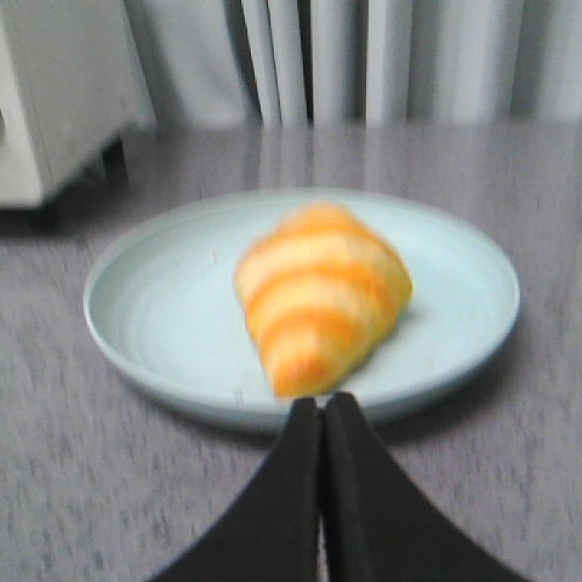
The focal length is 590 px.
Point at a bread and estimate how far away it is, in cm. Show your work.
Pixel: (321, 287)
Endpoints: (258, 352), (375, 234)
Apparent size = √((375 − 258)² + (352 − 234)²) = 166 px
Actual size ≈ 7.7 cm
Distance from the camera = focal length × actual size / apparent size = 590 × 7.7 / 166 = 27.4 cm
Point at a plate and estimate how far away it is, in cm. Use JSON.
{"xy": [163, 312], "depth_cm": 30.1}
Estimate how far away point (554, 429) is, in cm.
23.1
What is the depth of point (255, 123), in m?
0.682
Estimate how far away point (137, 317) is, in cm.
29.3
